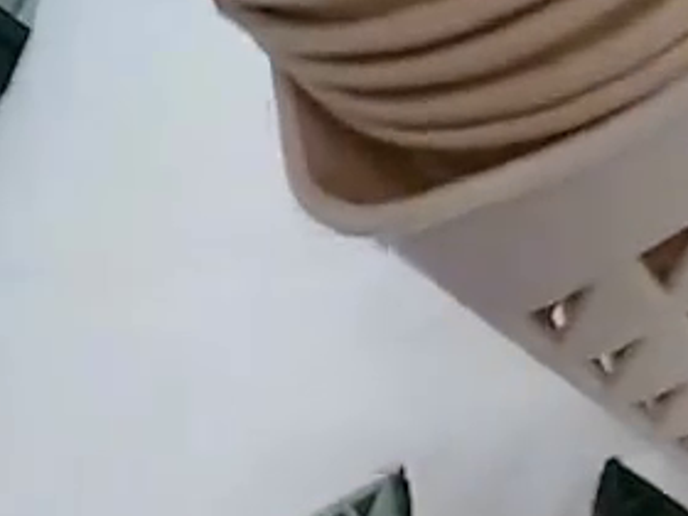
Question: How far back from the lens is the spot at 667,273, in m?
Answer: 0.136 m

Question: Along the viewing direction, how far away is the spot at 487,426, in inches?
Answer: 11.0 in

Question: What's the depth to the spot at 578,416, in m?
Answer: 0.268 m

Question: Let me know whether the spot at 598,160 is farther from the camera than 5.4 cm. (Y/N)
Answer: Y

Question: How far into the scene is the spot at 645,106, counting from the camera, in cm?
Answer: 11.2 cm

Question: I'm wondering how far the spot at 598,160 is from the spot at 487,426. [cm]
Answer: 17.4 cm

